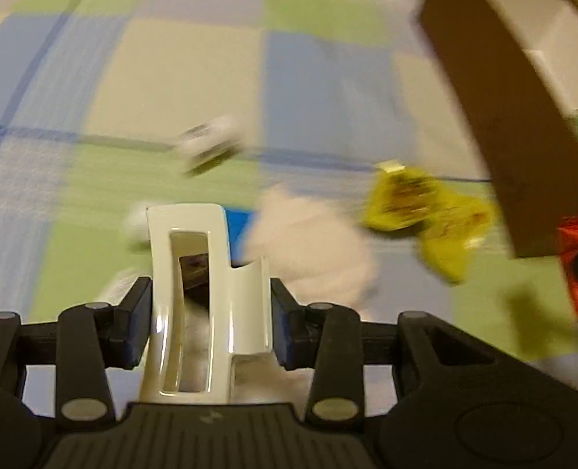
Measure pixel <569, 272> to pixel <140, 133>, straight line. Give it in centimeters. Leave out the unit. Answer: 33.1
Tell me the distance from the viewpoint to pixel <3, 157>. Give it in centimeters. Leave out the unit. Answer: 28.1
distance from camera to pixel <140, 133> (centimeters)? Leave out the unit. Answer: 32.3
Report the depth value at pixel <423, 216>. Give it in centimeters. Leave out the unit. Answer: 32.6
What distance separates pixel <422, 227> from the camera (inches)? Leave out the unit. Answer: 13.4
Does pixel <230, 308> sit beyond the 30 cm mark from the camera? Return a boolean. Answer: False
